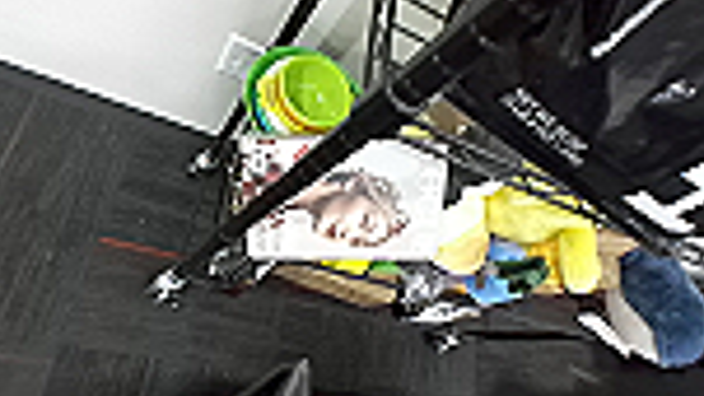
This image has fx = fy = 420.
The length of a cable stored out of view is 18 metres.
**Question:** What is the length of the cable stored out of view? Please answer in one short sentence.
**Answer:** The cable is 18 metres long.

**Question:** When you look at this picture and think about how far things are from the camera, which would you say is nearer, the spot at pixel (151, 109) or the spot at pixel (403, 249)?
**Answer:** spot at pixel (403, 249)

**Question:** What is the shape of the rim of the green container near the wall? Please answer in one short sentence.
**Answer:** The rim is round.

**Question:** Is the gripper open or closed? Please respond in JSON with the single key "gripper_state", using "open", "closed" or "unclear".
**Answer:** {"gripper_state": "unclear"}

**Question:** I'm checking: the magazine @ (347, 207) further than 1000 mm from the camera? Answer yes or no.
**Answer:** No

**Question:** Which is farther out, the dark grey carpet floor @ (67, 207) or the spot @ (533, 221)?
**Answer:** dark grey carpet floor

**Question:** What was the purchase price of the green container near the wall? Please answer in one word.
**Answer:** Unknown

